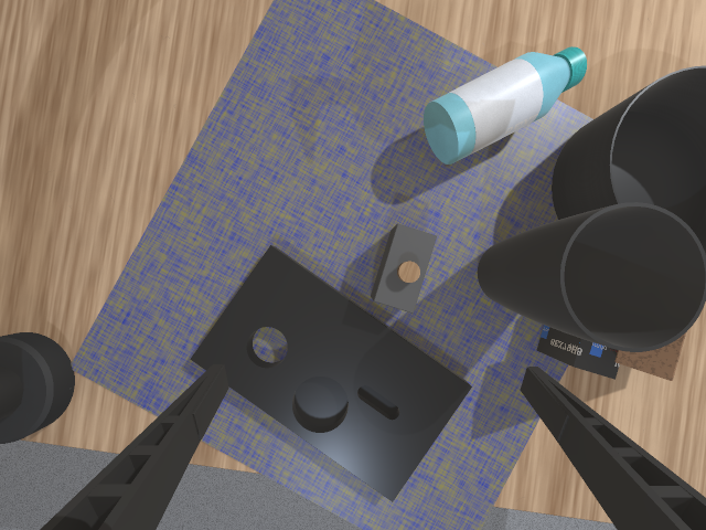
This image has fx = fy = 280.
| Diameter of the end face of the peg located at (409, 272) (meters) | 0.016 |
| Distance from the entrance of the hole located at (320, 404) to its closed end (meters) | 0.010 |
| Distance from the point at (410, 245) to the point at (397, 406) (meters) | 0.139 |
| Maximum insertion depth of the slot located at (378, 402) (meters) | 0.008 |
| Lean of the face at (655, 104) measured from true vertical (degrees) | 1 |
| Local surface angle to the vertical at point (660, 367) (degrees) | 41 |
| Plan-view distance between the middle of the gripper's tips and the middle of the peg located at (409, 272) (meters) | 0.051 |
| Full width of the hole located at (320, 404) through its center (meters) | 0.048 |
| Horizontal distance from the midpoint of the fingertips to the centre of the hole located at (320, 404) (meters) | 0.085 |
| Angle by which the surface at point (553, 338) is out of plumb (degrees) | 0 |
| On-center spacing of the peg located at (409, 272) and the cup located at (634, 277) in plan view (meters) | 0.101 |
